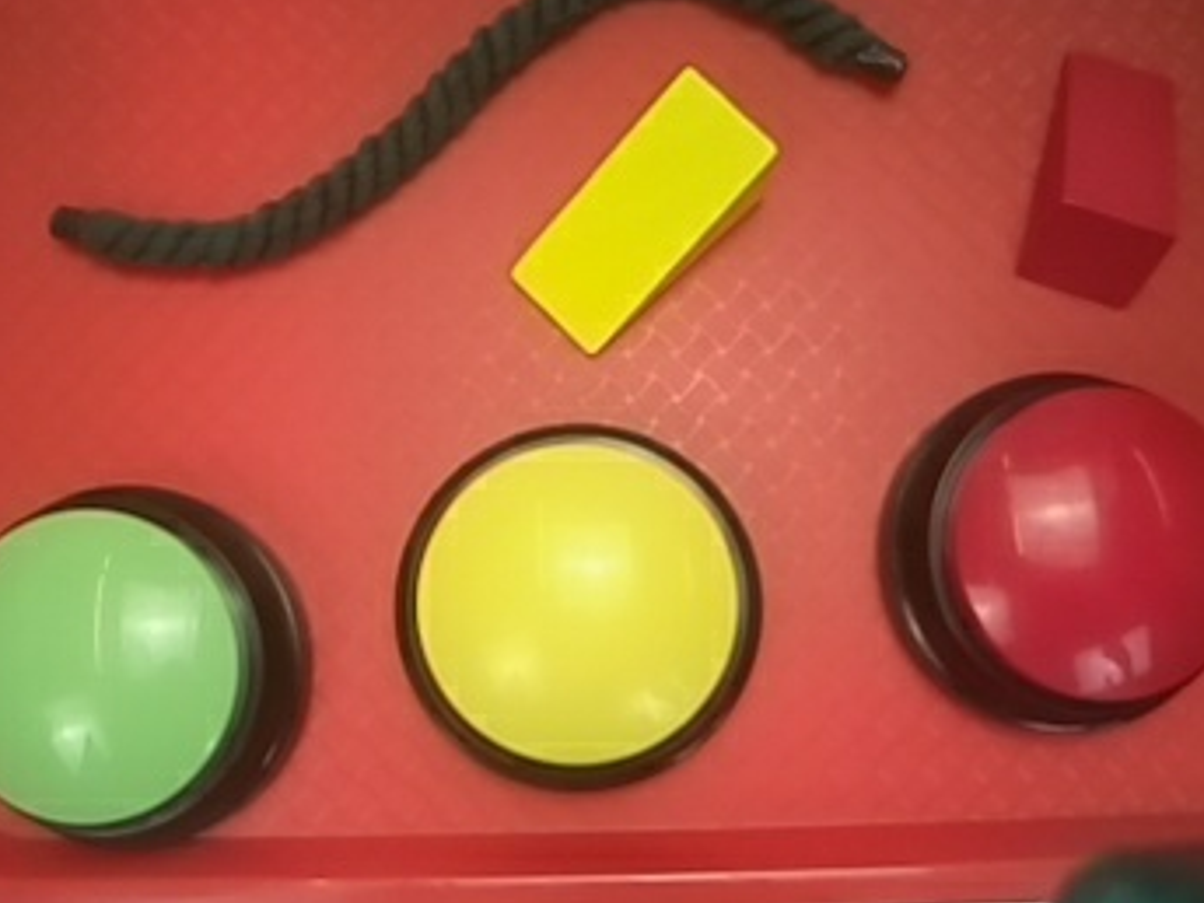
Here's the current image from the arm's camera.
Side to side, the width of the yellow button is about eight centimetres.
The distance from the camera to the yellow button is twenty-five centimetres.
